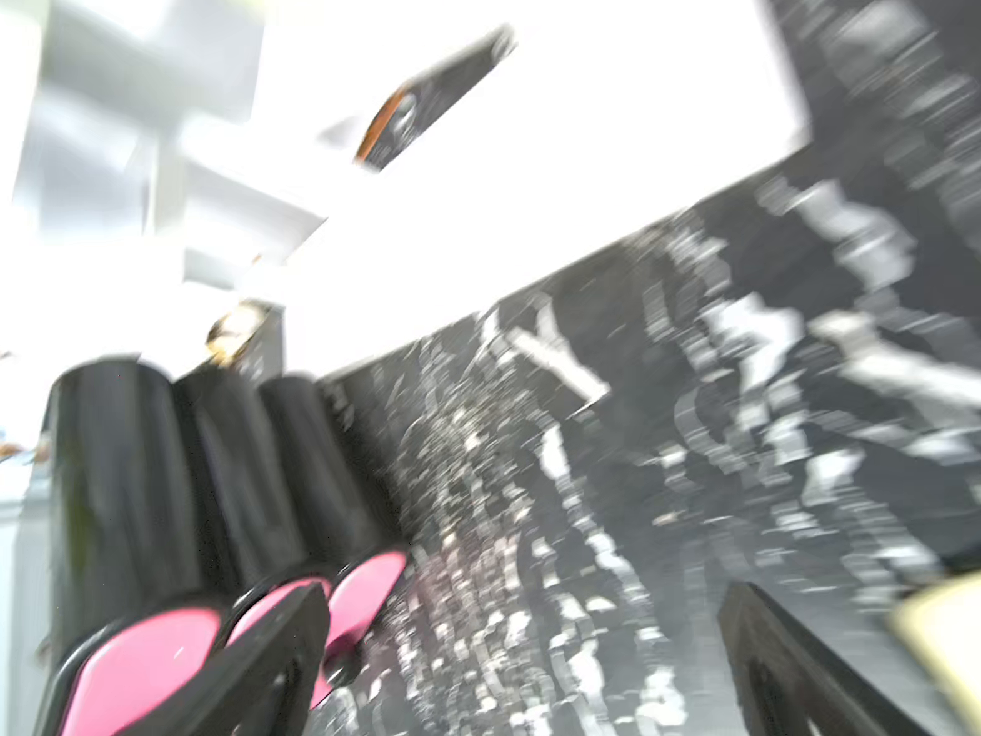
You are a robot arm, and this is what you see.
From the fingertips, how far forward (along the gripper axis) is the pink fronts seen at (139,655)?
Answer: 5.7cm.
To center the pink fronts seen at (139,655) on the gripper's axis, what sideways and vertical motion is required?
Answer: Left 18.5cm; down 11.6cm.
